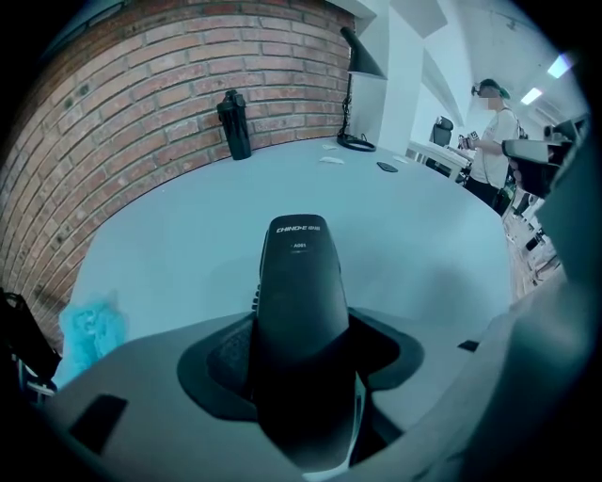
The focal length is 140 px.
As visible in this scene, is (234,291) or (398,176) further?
(398,176)

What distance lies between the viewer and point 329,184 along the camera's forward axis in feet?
0.897

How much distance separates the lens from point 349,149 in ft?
1.531

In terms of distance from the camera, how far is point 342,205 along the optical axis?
22.7 cm

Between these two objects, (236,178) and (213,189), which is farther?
(236,178)

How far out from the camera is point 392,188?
269mm

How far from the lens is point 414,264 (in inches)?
5.90

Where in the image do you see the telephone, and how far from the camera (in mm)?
(299, 281), 97 mm

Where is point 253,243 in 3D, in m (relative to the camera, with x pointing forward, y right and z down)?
(0.179, -0.061, 0.004)

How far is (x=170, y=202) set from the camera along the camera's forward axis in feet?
0.879

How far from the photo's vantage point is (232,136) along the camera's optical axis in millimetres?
354

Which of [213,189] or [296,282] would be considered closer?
[296,282]

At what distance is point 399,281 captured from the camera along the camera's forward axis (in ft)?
0.449

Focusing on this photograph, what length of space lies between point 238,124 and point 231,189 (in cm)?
24.8

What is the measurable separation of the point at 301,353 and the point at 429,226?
0.268 meters

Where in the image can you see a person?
(497, 133)

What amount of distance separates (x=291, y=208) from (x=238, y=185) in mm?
153

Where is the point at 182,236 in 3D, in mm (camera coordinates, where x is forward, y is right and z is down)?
(191, -192, -5)

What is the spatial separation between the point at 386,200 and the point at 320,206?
0.436 feet
